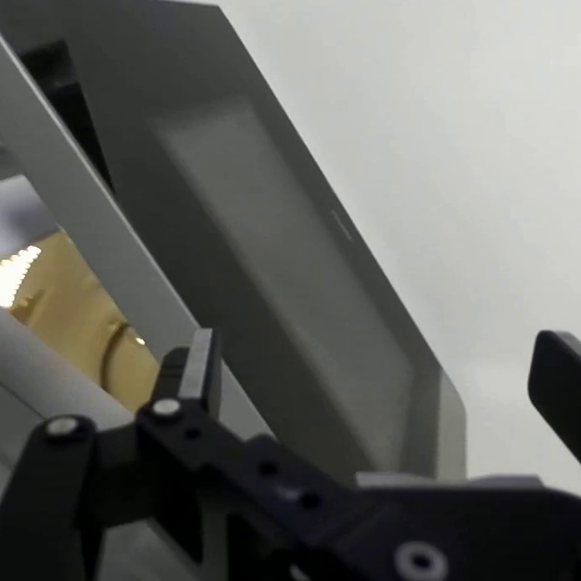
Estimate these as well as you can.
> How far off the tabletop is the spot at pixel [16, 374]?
9.9 inches.
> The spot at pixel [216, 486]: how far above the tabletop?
14.5 inches.
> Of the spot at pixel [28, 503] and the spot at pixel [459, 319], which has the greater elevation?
The spot at pixel [28, 503].
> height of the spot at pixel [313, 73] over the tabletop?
0.0 inches.
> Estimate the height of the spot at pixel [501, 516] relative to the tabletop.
14.4 inches.
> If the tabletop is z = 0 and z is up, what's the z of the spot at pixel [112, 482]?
14.2 inches.
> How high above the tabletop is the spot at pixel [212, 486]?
14.5 inches.
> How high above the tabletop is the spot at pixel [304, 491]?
14.6 inches.
